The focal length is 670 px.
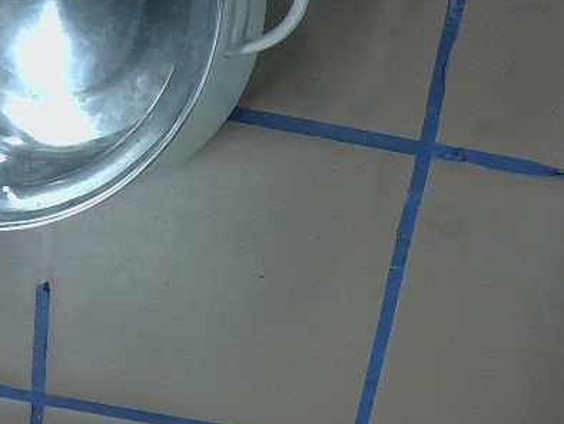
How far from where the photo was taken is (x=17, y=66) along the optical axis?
0.369m

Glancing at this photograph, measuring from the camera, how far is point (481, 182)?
0.435 metres

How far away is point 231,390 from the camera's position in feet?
1.606

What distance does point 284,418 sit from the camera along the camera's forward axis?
491 millimetres

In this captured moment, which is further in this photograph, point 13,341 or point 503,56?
point 13,341

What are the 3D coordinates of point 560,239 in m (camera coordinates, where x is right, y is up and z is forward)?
(0.188, -0.019, 0.438)

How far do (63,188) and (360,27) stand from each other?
0.205m

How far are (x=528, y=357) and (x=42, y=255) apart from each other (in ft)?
1.154

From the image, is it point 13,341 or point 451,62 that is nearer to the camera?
point 451,62

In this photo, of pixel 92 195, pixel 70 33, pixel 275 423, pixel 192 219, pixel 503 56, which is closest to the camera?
pixel 92 195

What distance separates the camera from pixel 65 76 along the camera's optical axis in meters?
0.374

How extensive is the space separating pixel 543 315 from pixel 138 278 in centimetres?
28.6

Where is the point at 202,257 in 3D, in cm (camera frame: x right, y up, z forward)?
(-5.5, -3.2, 46.7)

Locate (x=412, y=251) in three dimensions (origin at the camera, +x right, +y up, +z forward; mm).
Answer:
(90, -27, 451)

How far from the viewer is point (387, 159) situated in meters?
0.438

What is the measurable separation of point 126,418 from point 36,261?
135 mm

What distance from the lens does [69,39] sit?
37.0 centimetres

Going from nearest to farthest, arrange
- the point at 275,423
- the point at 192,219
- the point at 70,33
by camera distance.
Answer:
the point at 70,33, the point at 192,219, the point at 275,423

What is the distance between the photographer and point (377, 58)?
424mm

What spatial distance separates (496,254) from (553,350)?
0.085 meters

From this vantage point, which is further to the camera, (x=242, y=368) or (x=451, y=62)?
(x=242, y=368)

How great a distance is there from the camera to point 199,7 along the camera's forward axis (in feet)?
1.004

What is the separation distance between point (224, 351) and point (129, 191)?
5.18 inches
